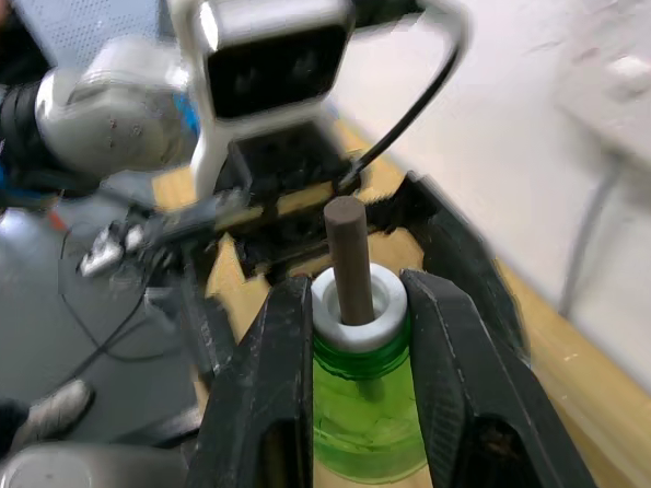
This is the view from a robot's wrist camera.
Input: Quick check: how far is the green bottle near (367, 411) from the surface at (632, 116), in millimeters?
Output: 199
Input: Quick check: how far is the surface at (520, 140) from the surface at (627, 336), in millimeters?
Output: 158
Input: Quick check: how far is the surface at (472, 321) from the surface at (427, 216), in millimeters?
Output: 81
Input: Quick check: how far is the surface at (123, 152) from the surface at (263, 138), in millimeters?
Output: 117
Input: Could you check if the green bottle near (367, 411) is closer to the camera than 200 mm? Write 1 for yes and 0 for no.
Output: 1
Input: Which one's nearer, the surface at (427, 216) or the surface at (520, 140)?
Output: surface at (427, 216)
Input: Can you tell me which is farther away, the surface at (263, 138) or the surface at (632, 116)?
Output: surface at (632, 116)
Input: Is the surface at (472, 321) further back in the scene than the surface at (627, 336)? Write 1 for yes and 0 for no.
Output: 0
